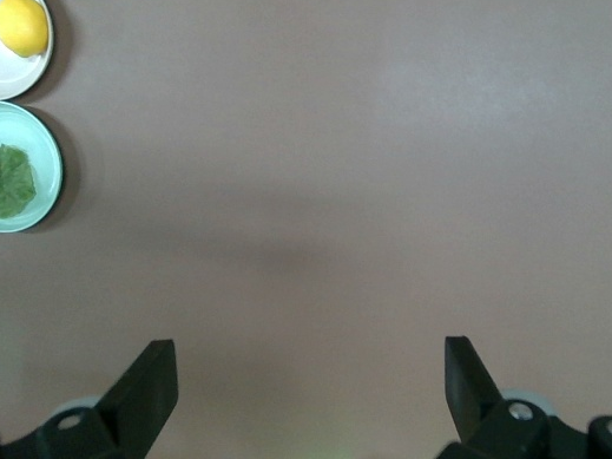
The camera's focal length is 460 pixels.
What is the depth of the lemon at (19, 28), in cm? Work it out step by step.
True size: about 7.3 cm
Edge pixels: (4, 44), (41, 6)
Apparent size = sqrt((41 - 4)^2 + (44 - 6)^2) = 53 px
Depth = focal length * true size / apparent size = 460 * 7.3 / 53 = 63.4 cm
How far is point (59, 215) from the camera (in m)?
0.697
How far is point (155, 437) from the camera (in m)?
0.129
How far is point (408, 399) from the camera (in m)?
0.672
